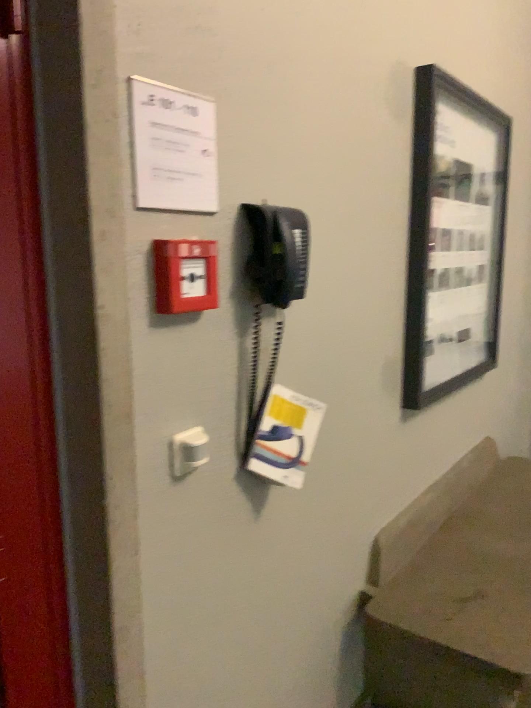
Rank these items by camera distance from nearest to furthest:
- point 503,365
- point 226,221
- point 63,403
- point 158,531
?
point 63,403 < point 158,531 < point 226,221 < point 503,365

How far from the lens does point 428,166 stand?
196 cm

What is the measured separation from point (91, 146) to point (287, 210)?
18.4 inches

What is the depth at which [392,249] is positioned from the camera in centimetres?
184

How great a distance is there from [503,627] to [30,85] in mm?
1777

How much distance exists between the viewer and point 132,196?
1.01 metres

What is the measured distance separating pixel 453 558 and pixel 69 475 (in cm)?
154

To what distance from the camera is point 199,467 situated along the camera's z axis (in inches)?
46.9

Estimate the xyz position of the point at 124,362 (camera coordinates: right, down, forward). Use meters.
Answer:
(-0.23, 0.03, 0.97)

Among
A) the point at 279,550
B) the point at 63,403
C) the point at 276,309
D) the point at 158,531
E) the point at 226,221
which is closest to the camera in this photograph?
the point at 63,403

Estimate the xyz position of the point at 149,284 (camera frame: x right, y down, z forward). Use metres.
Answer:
(-0.21, -0.11, 1.06)

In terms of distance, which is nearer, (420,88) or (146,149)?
(146,149)

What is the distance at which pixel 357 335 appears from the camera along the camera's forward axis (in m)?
1.70

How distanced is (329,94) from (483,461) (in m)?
1.92

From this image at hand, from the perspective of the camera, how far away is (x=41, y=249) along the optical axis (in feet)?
3.06

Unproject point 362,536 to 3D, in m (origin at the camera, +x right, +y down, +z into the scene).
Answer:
(0.31, 0.60, 1.86)

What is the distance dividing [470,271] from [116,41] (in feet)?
5.82

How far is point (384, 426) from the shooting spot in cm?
191

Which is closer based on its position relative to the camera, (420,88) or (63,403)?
(63,403)

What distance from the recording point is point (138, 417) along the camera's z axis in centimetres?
106

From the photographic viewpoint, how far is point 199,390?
118 cm

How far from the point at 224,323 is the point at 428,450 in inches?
52.5
